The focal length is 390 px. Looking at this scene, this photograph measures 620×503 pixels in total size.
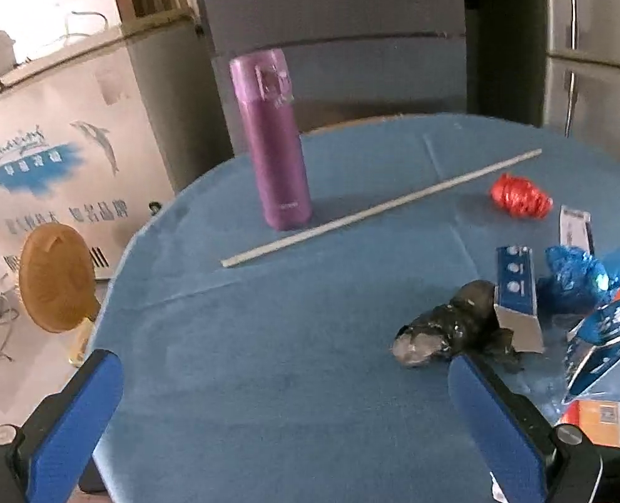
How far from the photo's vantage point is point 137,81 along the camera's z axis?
2.845 ft

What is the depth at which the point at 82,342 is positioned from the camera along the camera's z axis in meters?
1.106

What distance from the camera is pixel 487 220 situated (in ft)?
1.523

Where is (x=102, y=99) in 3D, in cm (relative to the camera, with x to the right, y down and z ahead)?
(-56.7, -42.2, 89.1)

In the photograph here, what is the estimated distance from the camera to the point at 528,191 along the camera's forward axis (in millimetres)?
432

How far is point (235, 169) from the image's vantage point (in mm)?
658

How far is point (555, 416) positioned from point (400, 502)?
147 mm

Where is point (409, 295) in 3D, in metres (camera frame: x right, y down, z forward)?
(0.102, 0.045, 0.384)

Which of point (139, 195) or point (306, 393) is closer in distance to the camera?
point (306, 393)

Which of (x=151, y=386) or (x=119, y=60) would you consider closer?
(x=151, y=386)

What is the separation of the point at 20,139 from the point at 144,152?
479 millimetres

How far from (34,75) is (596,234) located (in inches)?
53.46

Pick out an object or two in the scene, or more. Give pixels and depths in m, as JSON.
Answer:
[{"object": "torn blue packet", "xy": [596, 350], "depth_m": 0.246}, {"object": "purple flask", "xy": [272, 144], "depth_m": 0.421}, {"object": "red crumpled wrapper", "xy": [522, 195], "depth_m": 0.437}, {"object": "black crumpled bag", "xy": [452, 332], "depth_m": 0.290}, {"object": "crumpled blue wrapper", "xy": [575, 273], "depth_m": 0.293}, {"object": "blue-and-white carton", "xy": [518, 298], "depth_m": 0.292}]

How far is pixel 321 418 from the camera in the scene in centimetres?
29.0

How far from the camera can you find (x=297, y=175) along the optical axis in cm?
46.2

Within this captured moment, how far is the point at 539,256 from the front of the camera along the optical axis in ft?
1.308

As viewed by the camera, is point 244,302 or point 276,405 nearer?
point 276,405

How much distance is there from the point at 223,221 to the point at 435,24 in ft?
2.031
